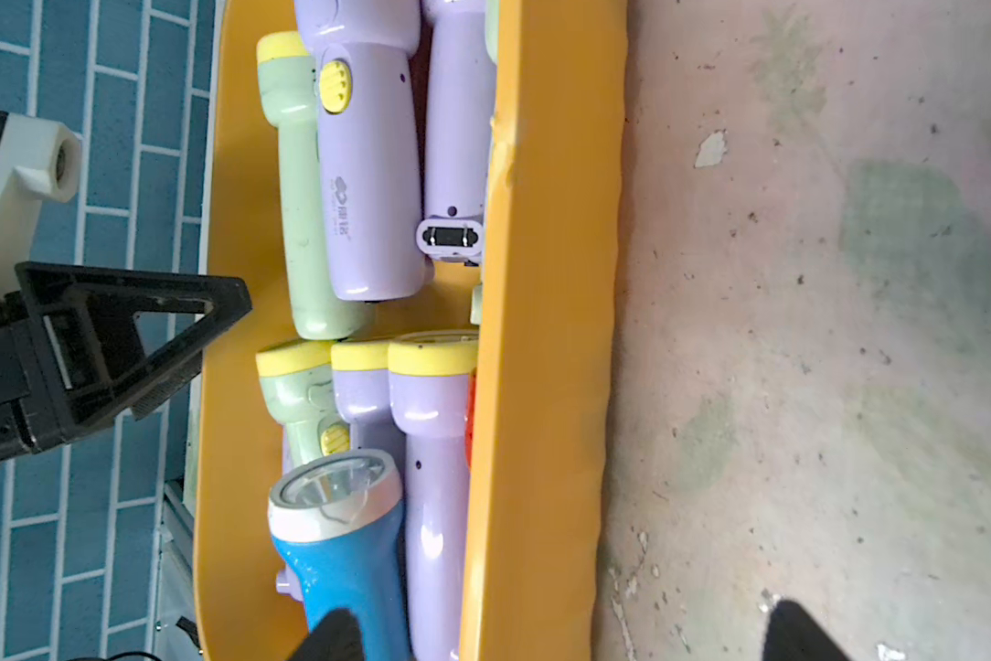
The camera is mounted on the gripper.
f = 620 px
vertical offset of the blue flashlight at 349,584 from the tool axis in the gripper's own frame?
101 millimetres down.
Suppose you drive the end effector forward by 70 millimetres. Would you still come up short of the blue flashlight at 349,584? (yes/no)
Yes.
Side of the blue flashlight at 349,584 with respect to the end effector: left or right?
Left.
